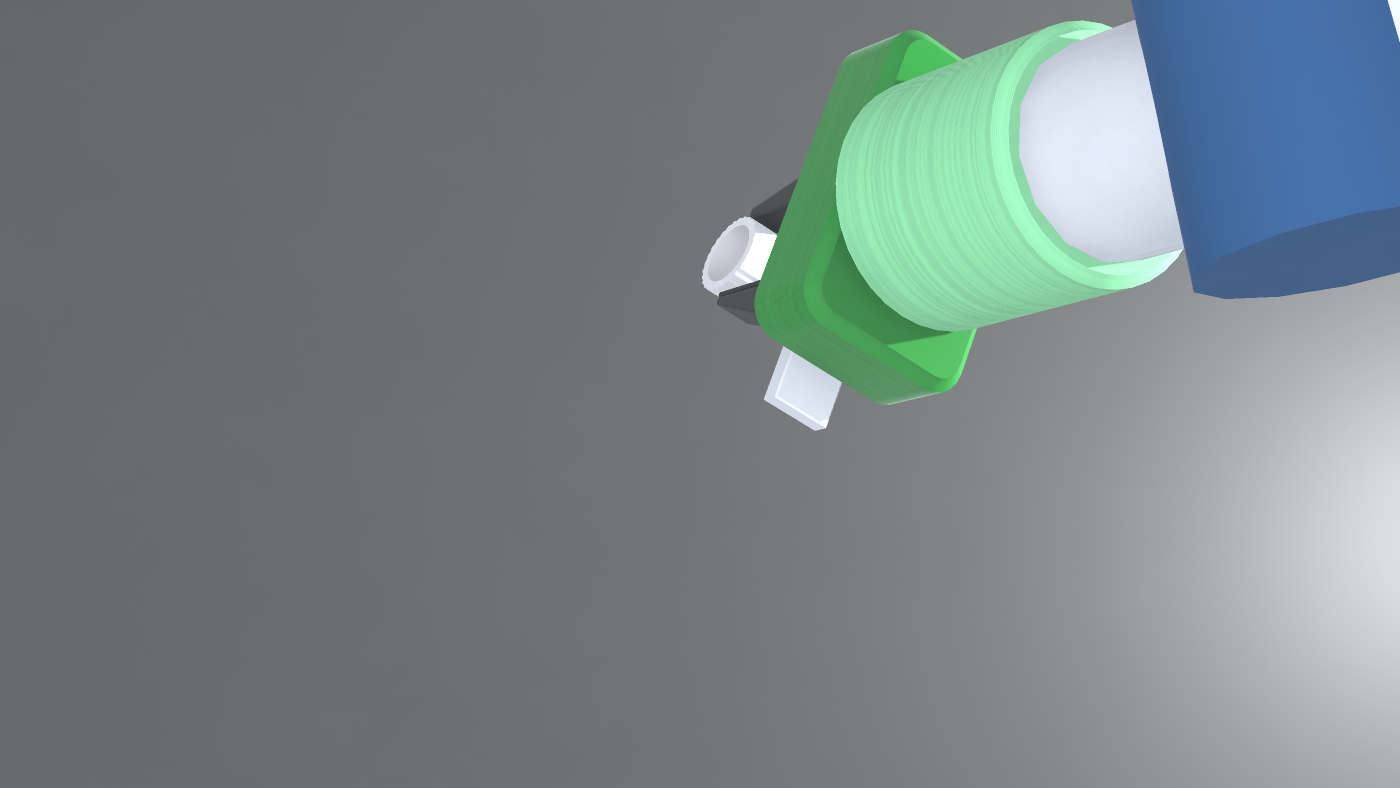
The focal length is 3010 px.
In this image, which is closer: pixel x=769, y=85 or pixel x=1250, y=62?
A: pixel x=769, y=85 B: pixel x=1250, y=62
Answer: B
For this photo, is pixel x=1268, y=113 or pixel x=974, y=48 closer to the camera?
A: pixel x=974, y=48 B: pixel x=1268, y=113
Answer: B
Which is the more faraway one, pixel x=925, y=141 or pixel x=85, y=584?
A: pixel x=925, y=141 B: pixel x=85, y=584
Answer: B
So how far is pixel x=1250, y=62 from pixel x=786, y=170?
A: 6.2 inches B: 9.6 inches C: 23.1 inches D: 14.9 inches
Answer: C
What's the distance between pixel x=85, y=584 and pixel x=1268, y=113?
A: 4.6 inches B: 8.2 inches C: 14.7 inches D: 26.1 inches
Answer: D
